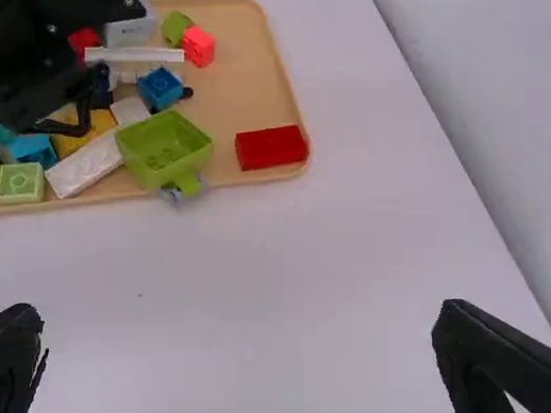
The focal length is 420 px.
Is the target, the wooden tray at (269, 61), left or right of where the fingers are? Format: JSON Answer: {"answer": "right"}
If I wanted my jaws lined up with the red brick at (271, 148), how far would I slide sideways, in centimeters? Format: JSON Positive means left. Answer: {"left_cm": -3.1}
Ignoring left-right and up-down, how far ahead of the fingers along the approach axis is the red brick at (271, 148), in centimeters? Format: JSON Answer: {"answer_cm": 29.9}
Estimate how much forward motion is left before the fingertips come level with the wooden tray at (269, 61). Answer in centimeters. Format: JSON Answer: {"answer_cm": 42.6}
